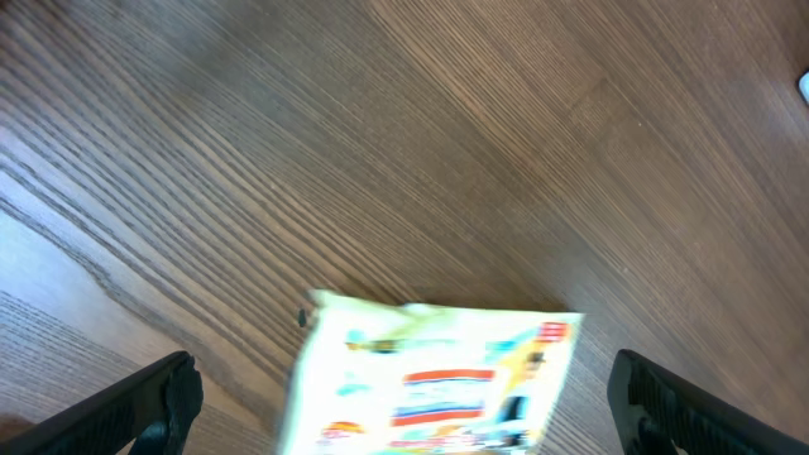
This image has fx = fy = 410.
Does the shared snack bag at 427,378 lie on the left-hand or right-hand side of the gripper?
right
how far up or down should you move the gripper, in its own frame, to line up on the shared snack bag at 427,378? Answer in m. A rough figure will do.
0.16 meters down
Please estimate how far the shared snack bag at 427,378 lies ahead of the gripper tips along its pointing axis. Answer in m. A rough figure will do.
roughly 0.16 meters
